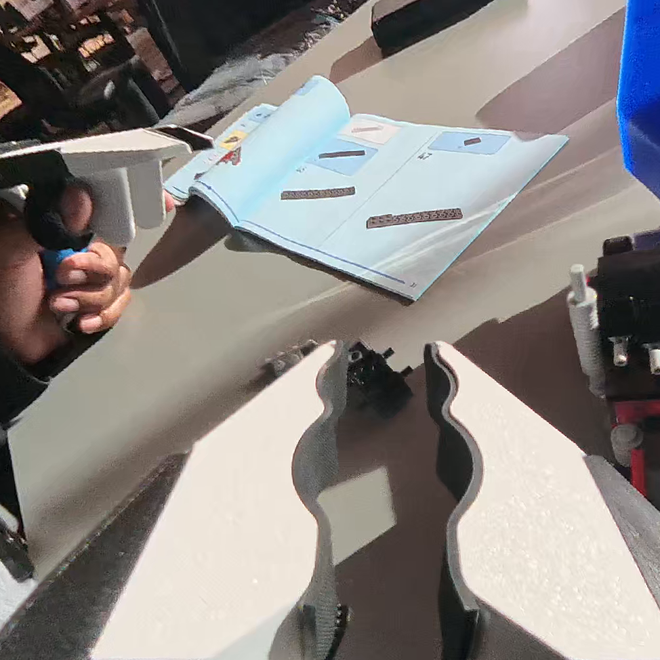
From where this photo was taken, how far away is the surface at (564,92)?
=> 32.8 centimetres
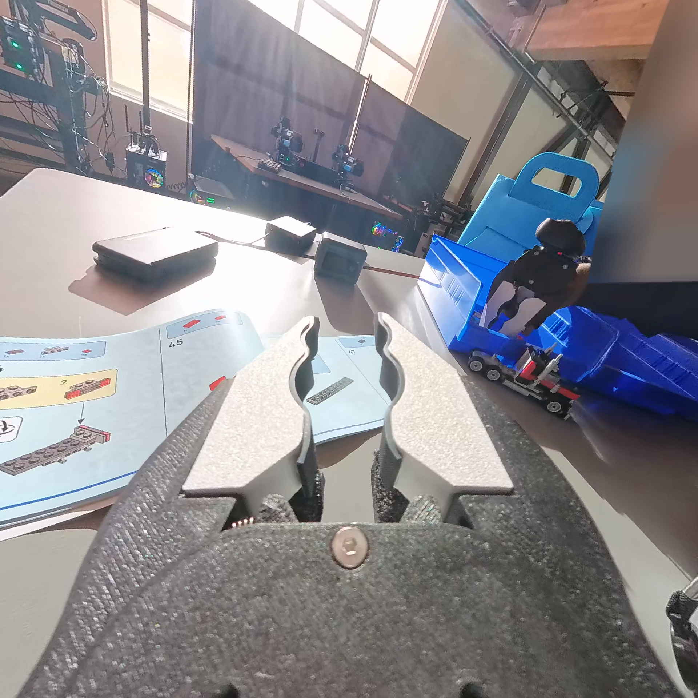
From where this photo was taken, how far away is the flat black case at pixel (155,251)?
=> 30.7 centimetres
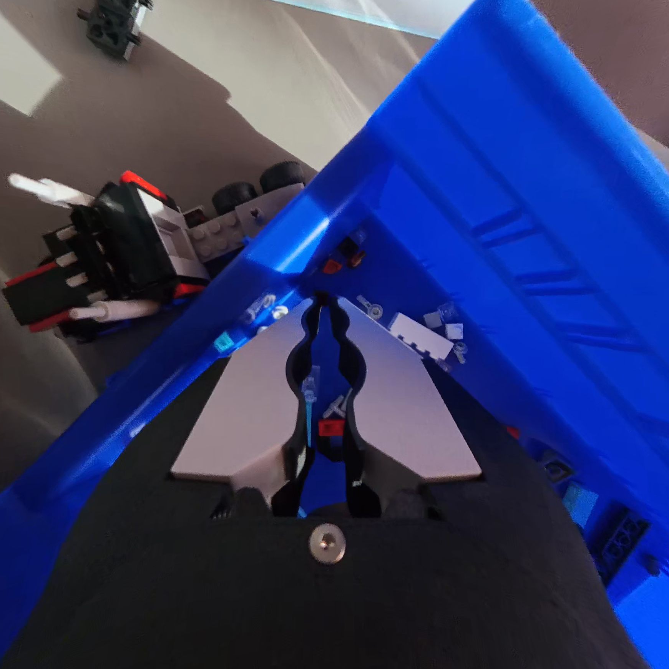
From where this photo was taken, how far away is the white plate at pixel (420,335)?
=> 15.7 centimetres
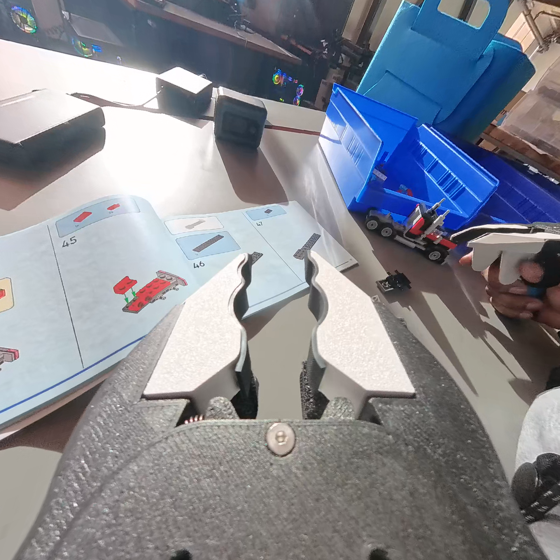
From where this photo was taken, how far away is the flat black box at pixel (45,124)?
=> 22.6 centimetres
